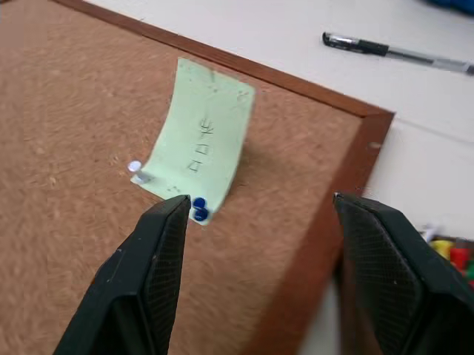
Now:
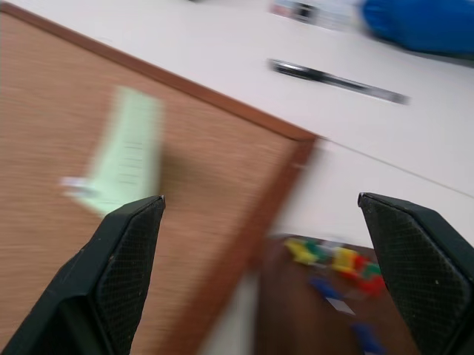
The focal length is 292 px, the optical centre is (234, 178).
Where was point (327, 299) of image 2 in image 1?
hidden
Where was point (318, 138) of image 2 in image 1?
[390, 115]
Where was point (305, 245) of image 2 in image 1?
hidden
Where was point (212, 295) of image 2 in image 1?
[301, 290]
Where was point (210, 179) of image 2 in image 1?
[278, 162]
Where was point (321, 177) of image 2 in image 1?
[396, 158]
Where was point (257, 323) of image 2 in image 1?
[353, 322]
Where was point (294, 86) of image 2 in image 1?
[351, 60]
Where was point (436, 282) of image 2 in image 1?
on the gripper
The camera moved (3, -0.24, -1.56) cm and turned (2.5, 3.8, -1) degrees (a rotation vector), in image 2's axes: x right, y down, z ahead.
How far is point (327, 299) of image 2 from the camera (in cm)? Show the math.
Match in image 1: hidden, so can't triangulate
Depth by eye: about 14.7 cm
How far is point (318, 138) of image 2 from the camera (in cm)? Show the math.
Match in image 1: (390, 115)
Lens distortion: small
With the camera's turn undone = (390, 115) rotated by (-2.5, -3.8, 1) degrees = (366, 132)
Shift in x = 366 - 318 = 48 px
Pixels from centre = 366 - 234 = 132 px
Depth = (focal length * move right - pixels from centre * move ahead) / shift = (292 * 3 - 132 * (-1.56)) / 48 = (876 - (-205.92)) / 48 = 1081.92 / 48 = 22.5 cm
